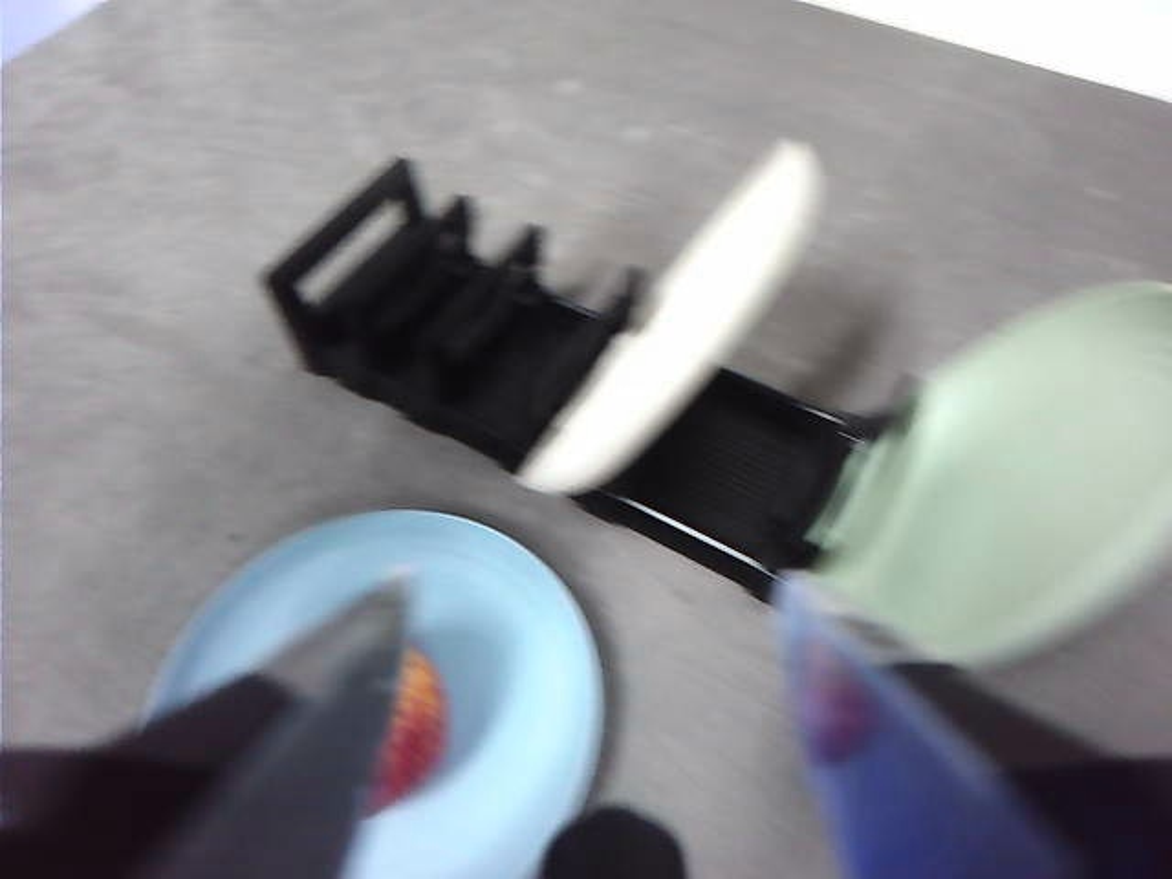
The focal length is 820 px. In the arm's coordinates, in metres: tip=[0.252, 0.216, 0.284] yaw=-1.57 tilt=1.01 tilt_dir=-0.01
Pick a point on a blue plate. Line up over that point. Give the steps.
Blue plate: pixel (504, 625)
Where the gripper would land: below the picture
Offset right in the picture ≈ -0.042 m
Offset up in the picture ≈ 0.110 m
Picture right, in the arm's axes = (cos(yaw), sin(yaw)) = (cos(-1.57), sin(-1.57)) = (0.001, -1.000)
Picture up, in the arm's axes = (-sin(yaw), cos(yaw)) = (1.000, 0.001)
Move = offset right × picture right + offset up × picture up = -0.042 × (0.001, -1.000) + 0.110 × (1.000, 0.001) = (0.110, 0.042) m
New position = tip + move = (0.252, 0.216) + (0.110, 0.042) = (0.362, 0.258) m
Length of the move = √(0.110² + 0.042²) = 0.118 m
Already lined up (within 0.02 m)? 0.118 ≥ 0.02, so no
